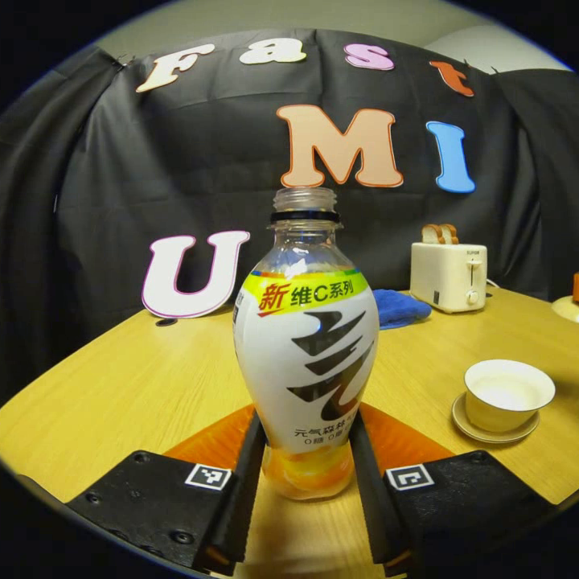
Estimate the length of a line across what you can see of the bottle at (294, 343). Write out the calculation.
Physical size: about 5.3 cm
Edge pixels: (235, 348), (377, 337)
Size in the image = sqrt((377 - 235)^2 + (348 - 337)^2) = 142 px
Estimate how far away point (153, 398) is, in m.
0.25
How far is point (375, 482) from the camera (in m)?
0.06
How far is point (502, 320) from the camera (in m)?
0.44
